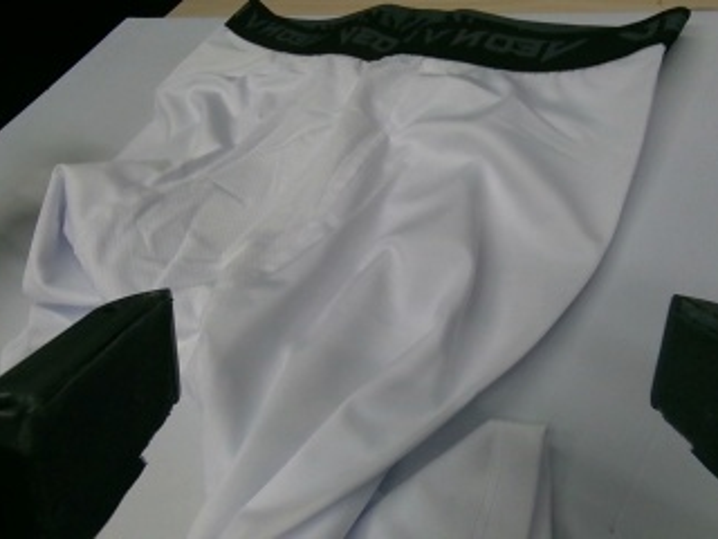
### What's the z-distance of the point at column 203, row 77 from the camera in centimetres? A rough figure will do.
37 centimetres

### which one closer to camera, the point at column 346, row 445 or the point at column 422, row 209?
the point at column 346, row 445

### Compute the depth of the point at column 387, row 234 in camera coordinates. (in centimetres) A rough figure will do.
23 centimetres

